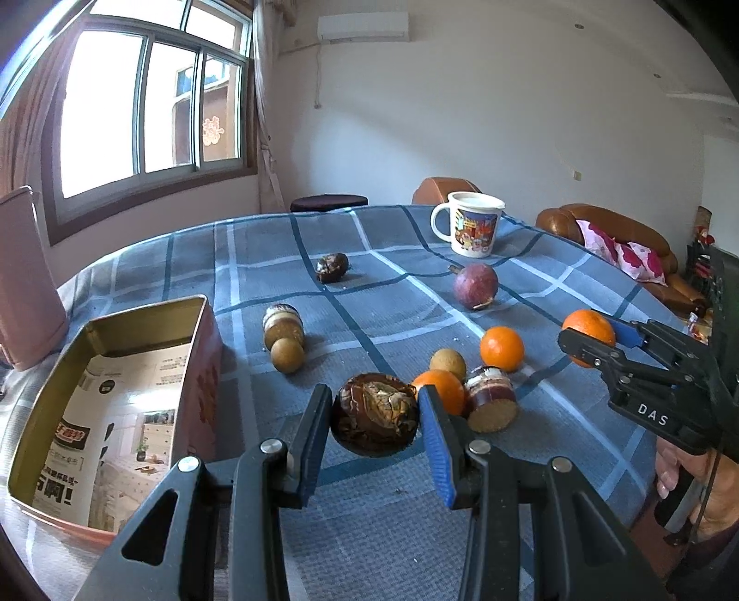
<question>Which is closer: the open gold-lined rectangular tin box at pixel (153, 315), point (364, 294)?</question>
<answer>The open gold-lined rectangular tin box at pixel (153, 315) is nearer the lens.</answer>
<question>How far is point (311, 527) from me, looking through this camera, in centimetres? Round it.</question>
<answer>It's about 11 centimetres away.</answer>
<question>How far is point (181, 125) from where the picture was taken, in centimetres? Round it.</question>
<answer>I'd estimate 116 centimetres.</answer>
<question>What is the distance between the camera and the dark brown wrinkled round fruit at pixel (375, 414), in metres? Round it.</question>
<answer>About 0.11 metres.</answer>
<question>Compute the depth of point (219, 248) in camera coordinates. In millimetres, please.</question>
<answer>Around 372 millimetres.</answer>
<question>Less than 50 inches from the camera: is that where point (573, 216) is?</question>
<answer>nope</answer>
